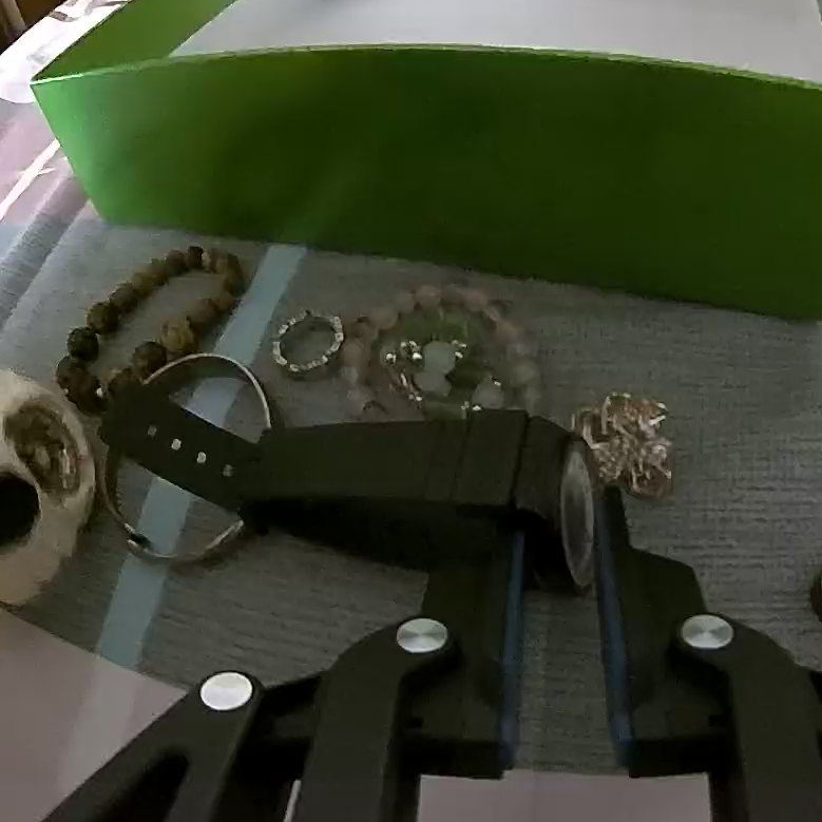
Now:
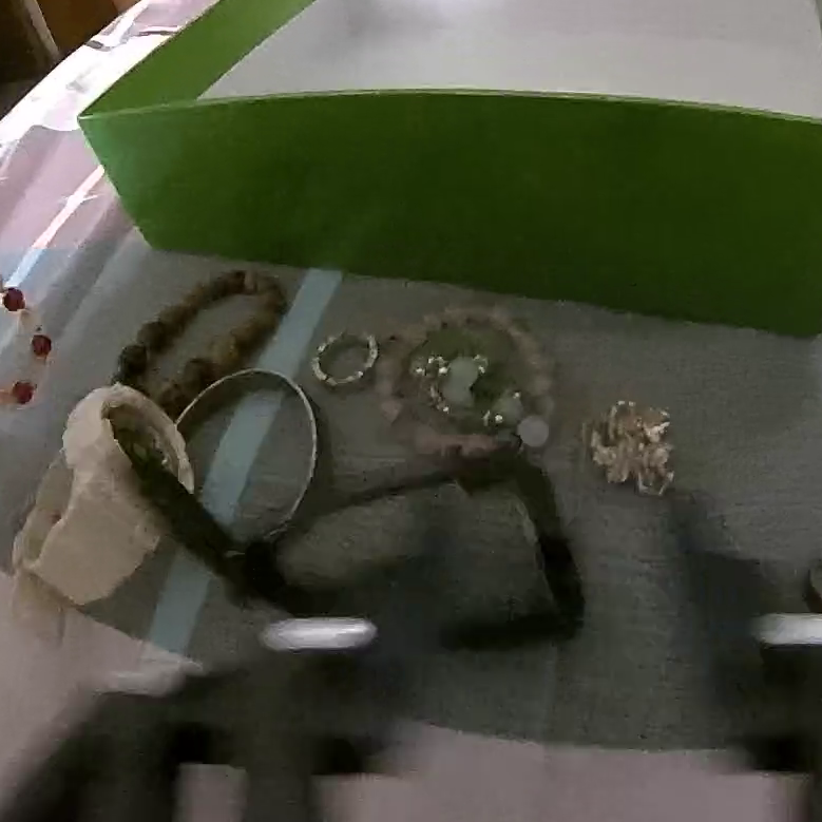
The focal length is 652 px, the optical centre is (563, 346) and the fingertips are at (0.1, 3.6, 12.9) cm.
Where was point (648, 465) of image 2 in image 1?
[644, 463]
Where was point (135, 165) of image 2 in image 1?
[89, 132]
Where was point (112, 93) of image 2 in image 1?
[67, 57]
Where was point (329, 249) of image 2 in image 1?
[295, 223]
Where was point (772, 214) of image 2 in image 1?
[777, 192]
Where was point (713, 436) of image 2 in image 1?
[712, 428]
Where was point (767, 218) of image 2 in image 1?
[772, 197]
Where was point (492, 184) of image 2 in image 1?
[472, 155]
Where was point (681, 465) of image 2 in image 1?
[679, 462]
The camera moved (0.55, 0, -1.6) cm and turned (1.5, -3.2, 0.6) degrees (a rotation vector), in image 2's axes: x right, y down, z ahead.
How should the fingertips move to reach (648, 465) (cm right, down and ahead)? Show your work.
Match in image 1: (644, 463)
Lens distortion: small
Without the rotation = (644, 463) rotated by (-1.5, 3.2, -0.6) degrees = (683, 481)
Disparity in x = 683 - 648 = 35 px
Pixels from centre = 683 - 563 = 120 px
Depth = (focal length * move right - pixels from centre * move ahead) / disparity = (652 * 0.55 - 120 * (-1.6)) / 35 = (358.6 - (-192)) / 35 = 550.6 / 35 = 15.7 cm
Right of the camera = (x - centre x) * depth / focal length = (648 - 563) * 15.7 / 652 = 2.0 cm
Down from the camera = (y - centre y) * depth / focal length = (465 - 346) * 15.7 / 652 = 2.9 cm
From the fingertips = (right, down, depth) - fingertips = (2.0, 2.9, 15.7) - (0.1, 3.6, 12.9) = (1.9, -0.7, 2.8) cm
Between the fingers? no
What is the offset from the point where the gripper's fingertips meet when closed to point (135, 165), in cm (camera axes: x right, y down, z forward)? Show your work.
Match in image 1: (89, 132)
Lens distortion: too large to triangulate
Estimated depth ~ 20.3 cm
Right of the camera ~ -16.4 cm
Down from the camera ~ -6.9 cm
From the fingertips = (right, down, depth) - fingertips = (-16.4, -6.9, 20.3) - (0.1, 3.6, 12.9) = (-16.5, -10.5, 7.4) cm
Between the fingers? no
